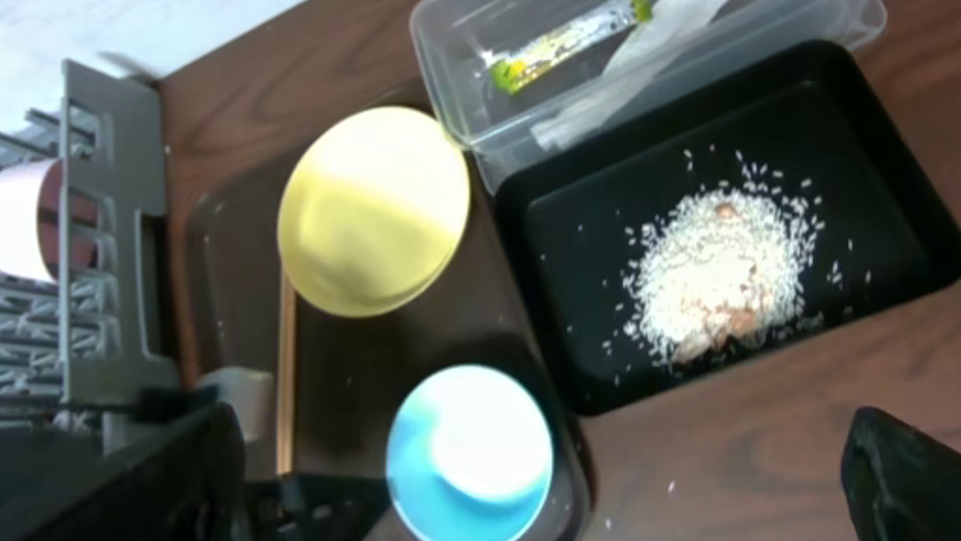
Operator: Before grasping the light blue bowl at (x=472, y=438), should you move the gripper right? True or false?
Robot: false
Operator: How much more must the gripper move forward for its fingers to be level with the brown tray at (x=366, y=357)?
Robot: 13.5 inches
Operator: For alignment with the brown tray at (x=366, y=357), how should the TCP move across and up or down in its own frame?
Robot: left by 5.5 inches / down by 9.0 inches
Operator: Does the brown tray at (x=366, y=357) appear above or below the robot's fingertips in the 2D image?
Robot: above
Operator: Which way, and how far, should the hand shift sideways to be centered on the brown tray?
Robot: left by 5.5 inches
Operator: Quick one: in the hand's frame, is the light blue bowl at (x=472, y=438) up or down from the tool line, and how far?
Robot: down by 9.9 inches
